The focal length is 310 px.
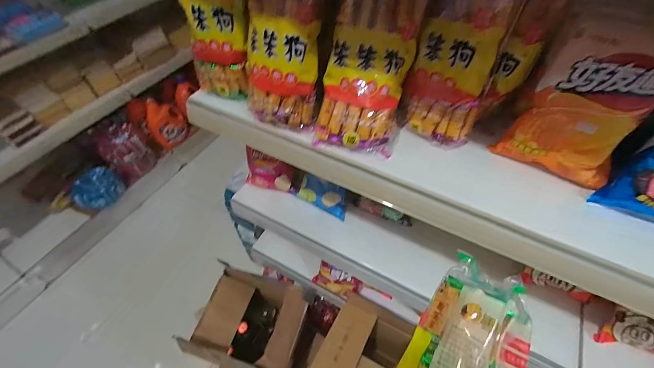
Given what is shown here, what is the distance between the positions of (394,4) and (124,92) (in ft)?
4.409

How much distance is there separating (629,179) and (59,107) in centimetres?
157.6

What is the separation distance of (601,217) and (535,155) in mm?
226

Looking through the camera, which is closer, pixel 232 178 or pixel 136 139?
pixel 232 178

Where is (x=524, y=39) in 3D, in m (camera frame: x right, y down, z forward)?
(0.274, -0.200, 0.425)

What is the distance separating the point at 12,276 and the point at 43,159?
51.3 cm

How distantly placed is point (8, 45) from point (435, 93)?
3.891ft

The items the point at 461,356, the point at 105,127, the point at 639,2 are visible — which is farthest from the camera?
the point at 105,127

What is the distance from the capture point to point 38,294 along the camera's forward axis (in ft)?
4.462

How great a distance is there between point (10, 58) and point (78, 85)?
0.229 meters

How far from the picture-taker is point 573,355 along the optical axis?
0.624m

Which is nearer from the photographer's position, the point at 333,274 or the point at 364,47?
the point at 364,47

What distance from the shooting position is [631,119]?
37.7cm

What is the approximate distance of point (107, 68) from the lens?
122.6cm

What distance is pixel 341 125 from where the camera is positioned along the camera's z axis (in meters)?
0.476

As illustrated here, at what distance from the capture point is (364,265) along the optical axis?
105.5 centimetres

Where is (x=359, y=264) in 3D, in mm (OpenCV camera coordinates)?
(111, 279, 1056)

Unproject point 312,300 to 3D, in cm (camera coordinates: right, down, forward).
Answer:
(-5.7, 45.9, 121.0)

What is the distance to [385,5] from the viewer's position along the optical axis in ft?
1.360

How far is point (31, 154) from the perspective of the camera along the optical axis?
45.15 inches

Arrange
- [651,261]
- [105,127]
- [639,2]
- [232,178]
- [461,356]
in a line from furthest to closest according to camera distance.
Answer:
1. [105,127]
2. [232,178]
3. [651,261]
4. [639,2]
5. [461,356]

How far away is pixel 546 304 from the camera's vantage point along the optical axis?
2.210ft
